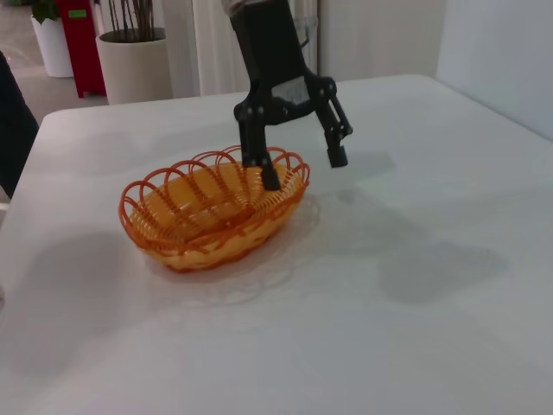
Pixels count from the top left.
- please estimate depth for the basket located at (200,243)
Give it in centimeters.
- 38.2 cm
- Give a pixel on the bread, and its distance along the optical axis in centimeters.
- not in view
- which one is more distant the point at (93,80) or the white planter located at (134,65)
- the point at (93,80)
